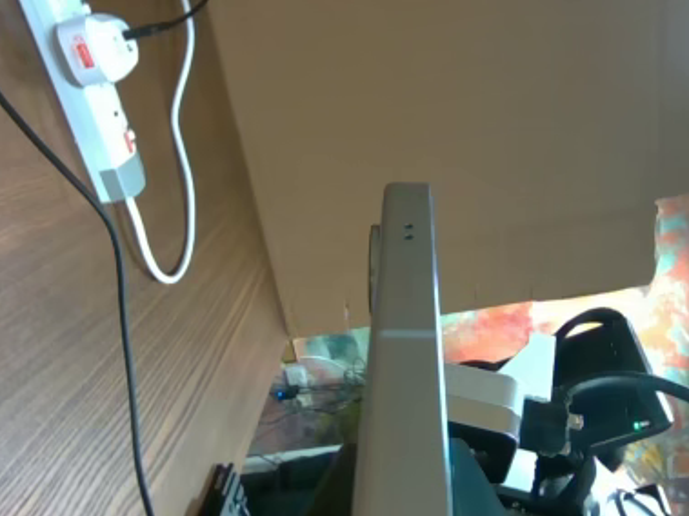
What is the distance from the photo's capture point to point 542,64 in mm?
843

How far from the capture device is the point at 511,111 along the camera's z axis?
2.866ft

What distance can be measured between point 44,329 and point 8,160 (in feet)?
0.394

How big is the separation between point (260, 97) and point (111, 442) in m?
0.564

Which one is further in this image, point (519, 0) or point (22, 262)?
point (519, 0)

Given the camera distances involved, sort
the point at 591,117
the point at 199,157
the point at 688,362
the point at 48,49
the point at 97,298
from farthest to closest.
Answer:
the point at 688,362 → the point at 591,117 → the point at 199,157 → the point at 97,298 → the point at 48,49

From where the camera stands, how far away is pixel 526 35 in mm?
828

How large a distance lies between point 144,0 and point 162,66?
0.069m

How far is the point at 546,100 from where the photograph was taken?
0.863m

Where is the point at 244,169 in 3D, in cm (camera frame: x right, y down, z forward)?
(-15.1, -13.6, 93.1)

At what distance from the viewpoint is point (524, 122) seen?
88.0cm

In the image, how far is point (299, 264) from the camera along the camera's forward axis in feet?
3.316

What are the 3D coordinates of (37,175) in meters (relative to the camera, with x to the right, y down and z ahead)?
(-0.224, -0.061, 0.455)

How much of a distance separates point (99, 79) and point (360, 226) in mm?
548

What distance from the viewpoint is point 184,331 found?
2.155 ft

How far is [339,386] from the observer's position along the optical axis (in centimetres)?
269.7

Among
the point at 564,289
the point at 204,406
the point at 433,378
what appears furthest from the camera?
the point at 564,289

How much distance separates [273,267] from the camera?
3.336 feet

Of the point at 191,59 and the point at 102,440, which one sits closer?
the point at 102,440

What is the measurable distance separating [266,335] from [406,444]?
888 mm

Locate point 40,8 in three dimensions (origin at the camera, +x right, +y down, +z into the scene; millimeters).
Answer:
(-225, -187, 463)

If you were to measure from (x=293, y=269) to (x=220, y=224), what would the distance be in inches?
9.19

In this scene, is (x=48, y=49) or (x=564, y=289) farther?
(x=564, y=289)
